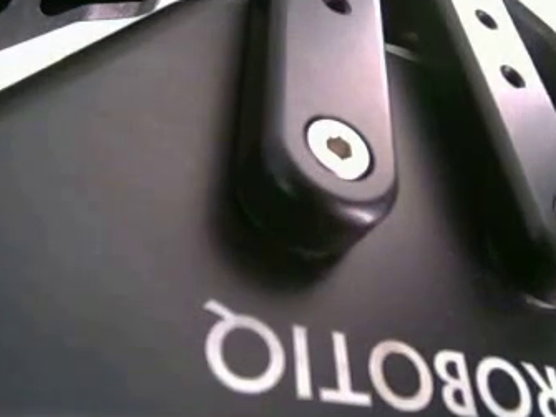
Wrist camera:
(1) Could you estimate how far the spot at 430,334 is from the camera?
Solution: 7.1 cm.
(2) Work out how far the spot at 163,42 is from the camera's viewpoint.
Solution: 8.2 cm.
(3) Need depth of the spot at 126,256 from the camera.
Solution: 6.2 cm.
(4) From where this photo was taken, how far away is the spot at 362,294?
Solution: 7.1 cm.
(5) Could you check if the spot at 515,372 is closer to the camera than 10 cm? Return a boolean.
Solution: True
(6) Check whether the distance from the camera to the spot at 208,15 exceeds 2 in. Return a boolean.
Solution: True
